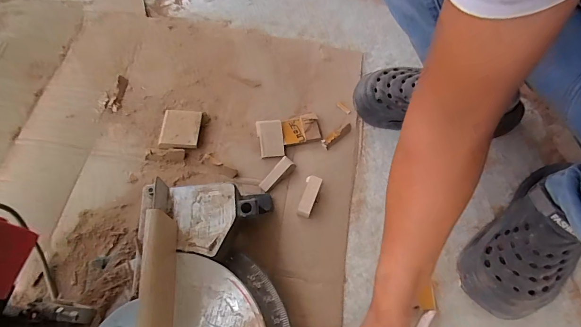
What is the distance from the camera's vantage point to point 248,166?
570 millimetres

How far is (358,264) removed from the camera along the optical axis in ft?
1.698

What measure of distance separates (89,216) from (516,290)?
633 millimetres

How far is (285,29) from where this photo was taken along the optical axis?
69.6 cm

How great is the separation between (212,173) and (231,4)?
0.390 m

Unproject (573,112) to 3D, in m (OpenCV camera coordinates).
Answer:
(0.358, -0.064, 0.419)

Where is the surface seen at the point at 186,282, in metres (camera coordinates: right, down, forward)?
(-0.131, 0.150, 0.419)

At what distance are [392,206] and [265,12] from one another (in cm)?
54.0

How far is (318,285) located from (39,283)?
0.399 m

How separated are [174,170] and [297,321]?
1.018ft

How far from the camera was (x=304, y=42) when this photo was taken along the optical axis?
0.688 metres

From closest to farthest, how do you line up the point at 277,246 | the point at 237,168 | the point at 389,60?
the point at 277,246
the point at 237,168
the point at 389,60

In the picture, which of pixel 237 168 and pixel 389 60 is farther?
pixel 389 60

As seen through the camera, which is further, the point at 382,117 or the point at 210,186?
the point at 382,117

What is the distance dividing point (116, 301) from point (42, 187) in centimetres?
25.3

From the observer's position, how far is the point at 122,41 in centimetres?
64.6

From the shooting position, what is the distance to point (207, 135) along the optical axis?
1.939 feet

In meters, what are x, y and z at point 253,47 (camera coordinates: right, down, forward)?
(-0.074, -0.231, 0.659)

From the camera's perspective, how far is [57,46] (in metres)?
0.635

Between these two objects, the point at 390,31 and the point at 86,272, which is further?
the point at 390,31

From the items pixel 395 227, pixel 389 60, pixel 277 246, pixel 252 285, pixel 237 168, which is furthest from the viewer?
pixel 389 60

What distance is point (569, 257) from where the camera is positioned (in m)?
0.466

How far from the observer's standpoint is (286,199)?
21.62 inches
